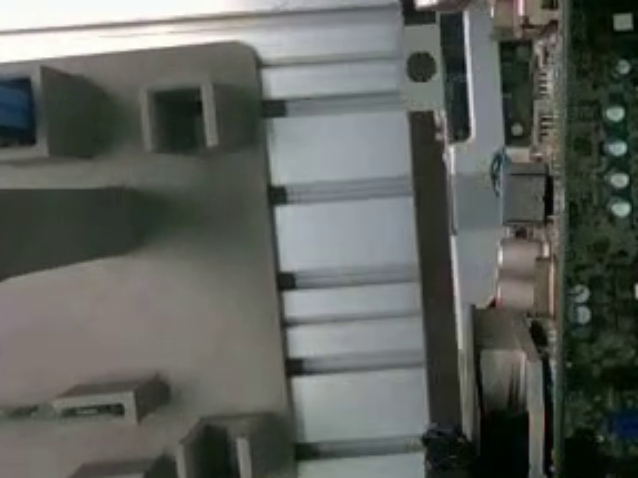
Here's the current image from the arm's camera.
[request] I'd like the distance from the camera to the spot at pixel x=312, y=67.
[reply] Approximately 0.406 m
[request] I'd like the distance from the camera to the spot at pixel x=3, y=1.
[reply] Approximately 0.426 m
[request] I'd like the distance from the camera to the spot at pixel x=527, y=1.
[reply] Approximately 0.139 m
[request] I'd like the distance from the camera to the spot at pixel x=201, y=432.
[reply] Approximately 0.399 m
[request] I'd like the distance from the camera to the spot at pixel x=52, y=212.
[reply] Approximately 0.333 m
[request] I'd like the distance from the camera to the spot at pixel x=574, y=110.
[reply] Approximately 0.368 m
